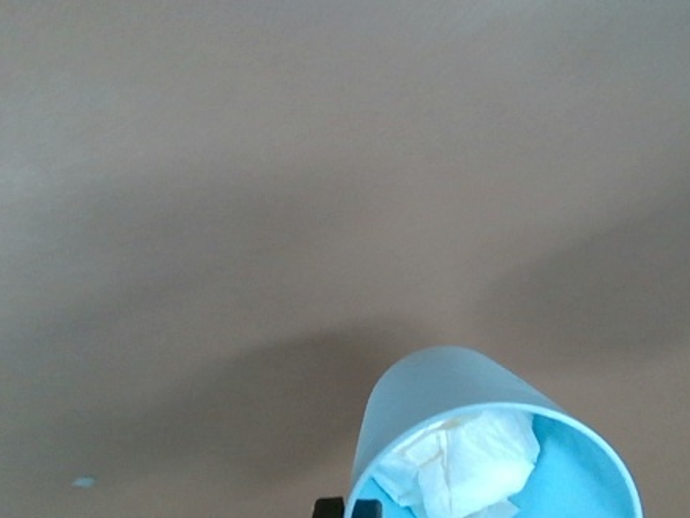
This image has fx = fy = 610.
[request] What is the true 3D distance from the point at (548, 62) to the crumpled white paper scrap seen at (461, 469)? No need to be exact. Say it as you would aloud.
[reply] seventeen centimetres
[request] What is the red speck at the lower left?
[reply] The speck at the lower left is pale blue, not red, and it's too small to tell what it is.
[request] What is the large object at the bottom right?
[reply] It is a light-blue, round, open container, like a bin or cup.
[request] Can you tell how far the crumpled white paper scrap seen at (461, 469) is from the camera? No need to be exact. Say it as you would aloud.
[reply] nineteen centimetres
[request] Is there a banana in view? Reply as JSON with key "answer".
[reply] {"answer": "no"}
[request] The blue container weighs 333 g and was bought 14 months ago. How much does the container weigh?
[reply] 333 g
